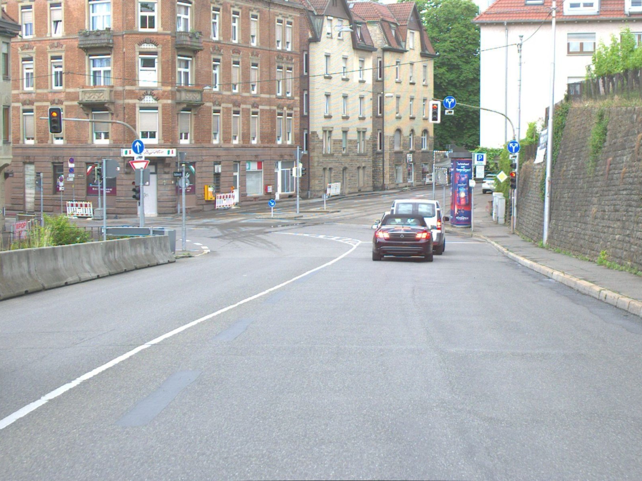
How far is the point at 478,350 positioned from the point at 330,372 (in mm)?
2946

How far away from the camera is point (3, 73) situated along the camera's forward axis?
7037 centimetres

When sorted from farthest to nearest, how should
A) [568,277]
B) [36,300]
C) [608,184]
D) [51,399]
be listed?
1. [608,184]
2. [568,277]
3. [36,300]
4. [51,399]

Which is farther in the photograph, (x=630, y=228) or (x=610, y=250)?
(x=610, y=250)

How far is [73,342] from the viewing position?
50.7ft

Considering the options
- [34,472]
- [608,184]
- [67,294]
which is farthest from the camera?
[608,184]

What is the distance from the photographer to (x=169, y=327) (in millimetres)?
17028

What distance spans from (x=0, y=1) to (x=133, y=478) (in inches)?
2626

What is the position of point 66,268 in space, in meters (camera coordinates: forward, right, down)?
(27.97, -5.17, 0.57)

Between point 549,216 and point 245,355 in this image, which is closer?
point 245,355

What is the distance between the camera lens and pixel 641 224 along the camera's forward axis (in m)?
30.7

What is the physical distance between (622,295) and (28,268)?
1072cm

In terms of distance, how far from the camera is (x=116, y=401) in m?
10.8

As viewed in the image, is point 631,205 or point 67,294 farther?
point 631,205

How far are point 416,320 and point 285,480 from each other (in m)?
10.6

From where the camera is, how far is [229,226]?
69.1m

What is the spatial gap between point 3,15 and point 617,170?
42295 mm

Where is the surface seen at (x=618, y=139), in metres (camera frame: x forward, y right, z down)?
(37.79, 8.22, -2.78)

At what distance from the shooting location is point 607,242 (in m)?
35.5

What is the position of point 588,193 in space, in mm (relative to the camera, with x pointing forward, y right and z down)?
(42881, 8371, -1451)

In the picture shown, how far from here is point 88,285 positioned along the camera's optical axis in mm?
26695

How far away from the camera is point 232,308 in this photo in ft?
65.3

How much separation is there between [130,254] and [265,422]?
2480 cm
